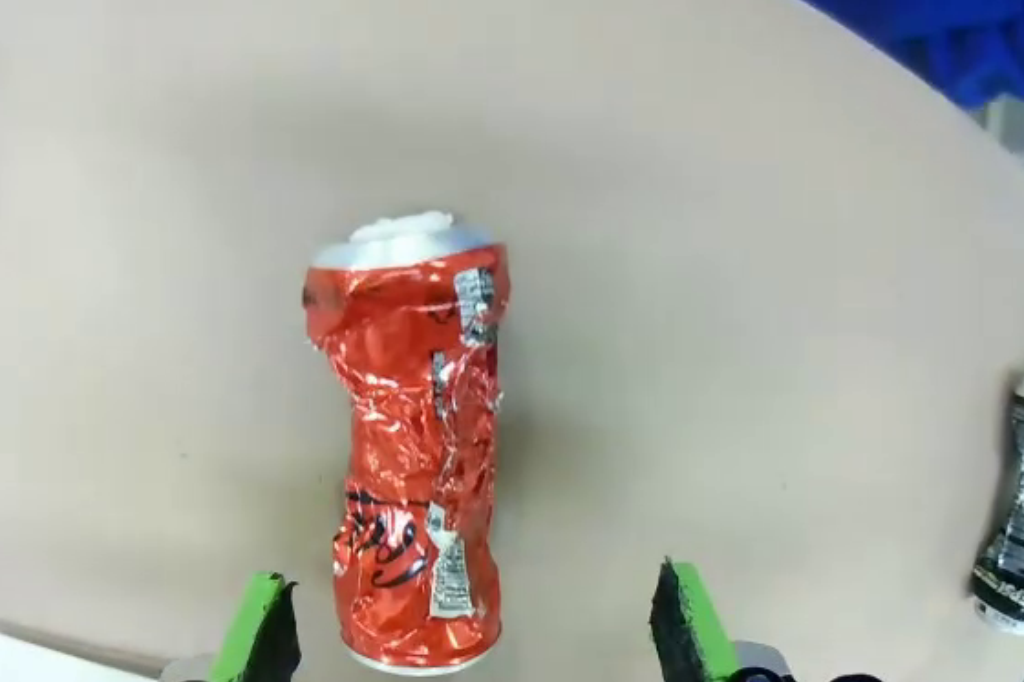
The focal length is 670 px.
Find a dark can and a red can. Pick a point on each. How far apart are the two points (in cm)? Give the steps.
Dark can: at (1017, 534), depth ≈ 25.1 cm
Red can: at (414, 452), depth ≈ 17.9 cm
Offset across the image ≈ 30.5 cm
Depth offset = 25.1 − 17.9 = 7.2 cm
Straight-line distance = √(offset across the image² + depth offset²) = √(30.5² + 7.2²) = 31.3 cm
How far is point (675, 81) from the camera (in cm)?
20.3
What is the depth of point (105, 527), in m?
0.209
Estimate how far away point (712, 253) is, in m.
0.219
